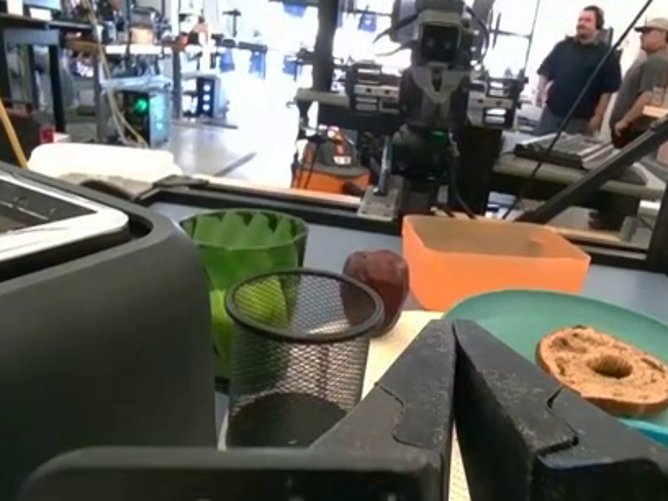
<question>Relative to the camera, is point [277, 321] farther off than the table located at [642, 280]? Format: JSON</question>
<answer>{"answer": false}</answer>
<question>Relative to the camera, is point [213, 18] farther off than point [408, 380]? Format: JSON</question>
<answer>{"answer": true}</answer>
<question>Relative to the camera, is point [41, 74] farther off than point [650, 279]? Format: JSON</question>
<answer>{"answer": true}</answer>
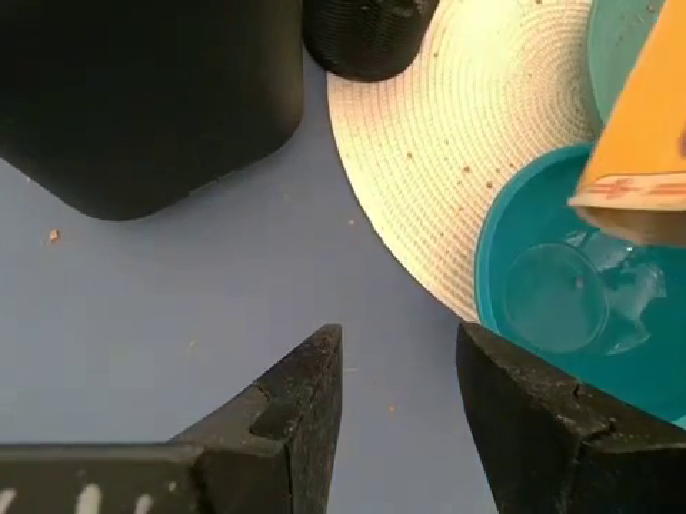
<question>Relative to the camera, is point [438, 49] farther off than point [252, 297]? Format: JSON</question>
<answer>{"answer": true}</answer>
<question>Relative to the camera, is point [299, 383] farther off than point [33, 261]? Format: JSON</question>
<answer>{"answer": false}</answer>
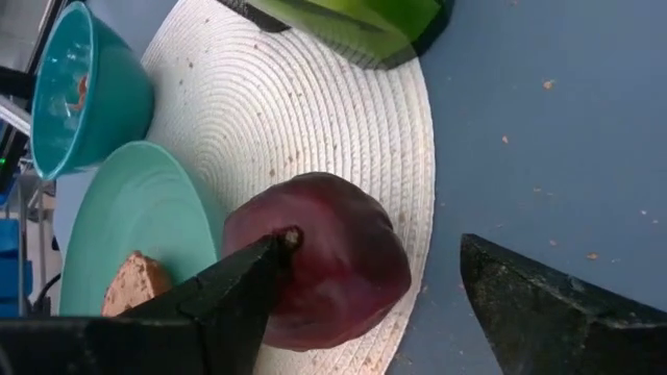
<question>Relative to the camera, is the small red fruit located at [324, 259] farther off than the white round plate located at [302, 124]? Format: JSON</question>
<answer>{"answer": false}</answer>
<question>Relative to the camera, is point [140, 119] farther off than point [187, 193]? Format: JSON</question>
<answer>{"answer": true}</answer>
